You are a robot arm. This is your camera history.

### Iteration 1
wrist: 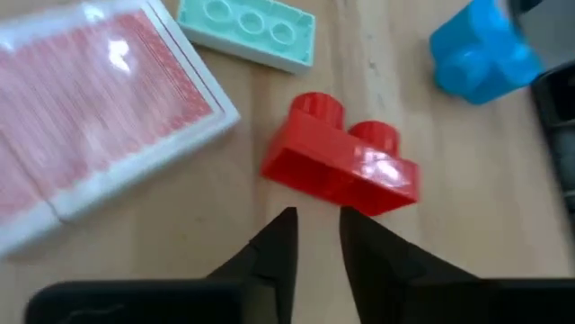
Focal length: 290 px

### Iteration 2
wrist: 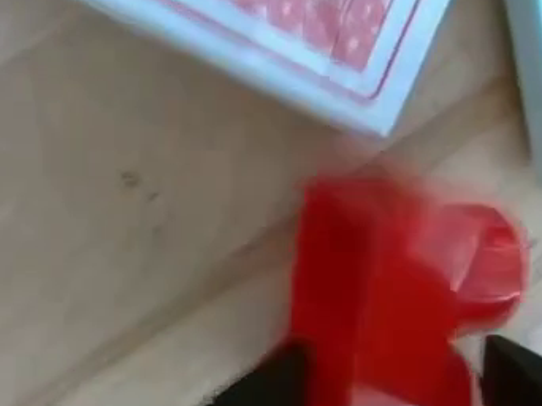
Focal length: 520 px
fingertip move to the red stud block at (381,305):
0.4cm to the left, 2.0cm up, 1.8cm back
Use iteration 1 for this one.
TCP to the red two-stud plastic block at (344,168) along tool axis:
0.8cm
